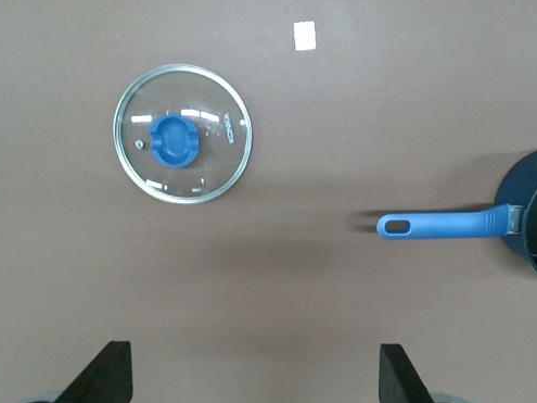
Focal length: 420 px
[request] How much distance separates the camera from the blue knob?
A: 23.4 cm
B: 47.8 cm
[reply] B
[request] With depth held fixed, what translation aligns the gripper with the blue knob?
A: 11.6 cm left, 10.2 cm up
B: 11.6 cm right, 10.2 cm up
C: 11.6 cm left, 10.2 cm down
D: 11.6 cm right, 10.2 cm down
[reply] A
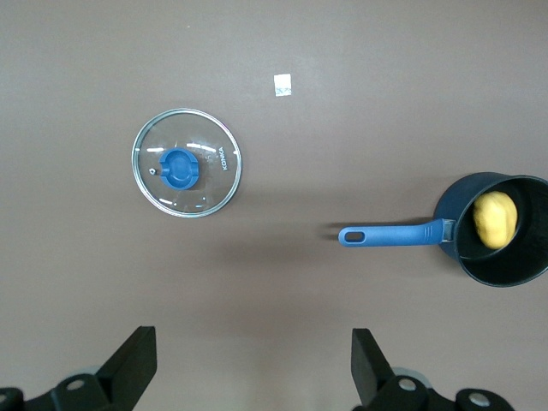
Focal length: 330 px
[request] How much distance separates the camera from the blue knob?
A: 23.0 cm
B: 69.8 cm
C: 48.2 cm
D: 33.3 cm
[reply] C
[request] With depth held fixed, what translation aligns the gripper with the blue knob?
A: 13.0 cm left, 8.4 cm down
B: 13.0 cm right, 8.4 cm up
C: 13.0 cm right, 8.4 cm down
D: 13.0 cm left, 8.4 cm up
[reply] D
